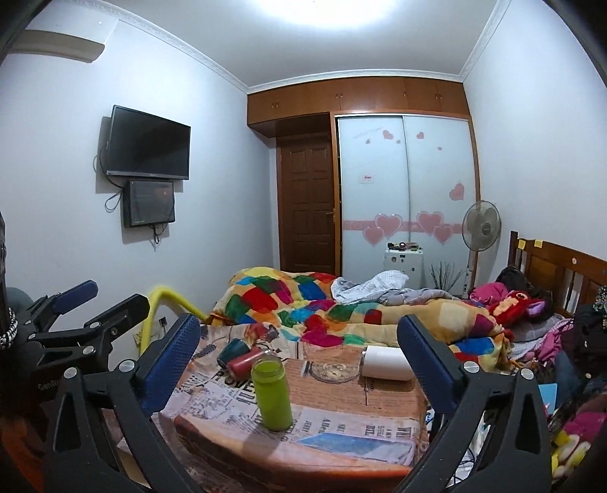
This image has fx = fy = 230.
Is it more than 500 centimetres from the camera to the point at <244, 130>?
No
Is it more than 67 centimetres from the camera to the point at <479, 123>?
Yes
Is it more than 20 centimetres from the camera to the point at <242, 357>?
Yes
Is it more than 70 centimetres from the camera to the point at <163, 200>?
Yes
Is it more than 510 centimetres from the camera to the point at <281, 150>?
No
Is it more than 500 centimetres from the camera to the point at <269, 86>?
No
